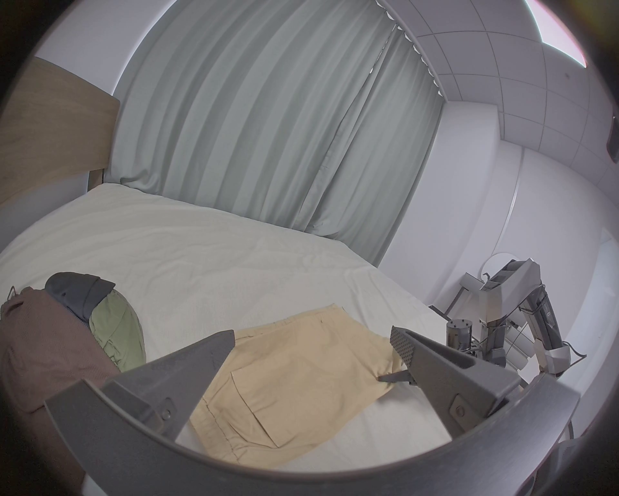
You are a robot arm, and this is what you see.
From this vantage point, how far off is the surface at [452, 185]? No need to be exact. Spell it out. One hundred sixty-two centimetres.
From where the camera is, is the surface at [259, 206] the more distant one compared to the surface at [334, 346]? Return a boolean. True
how far away is the surface at [282, 180] from the camera in this shot
No need to be exact. Spell it out. One hundred seventeen centimetres.
how far away is the surface at [451, 274] from the surface at [334, 346]
No need to be exact. Spell it out. Two hundred thirty-three centimetres.
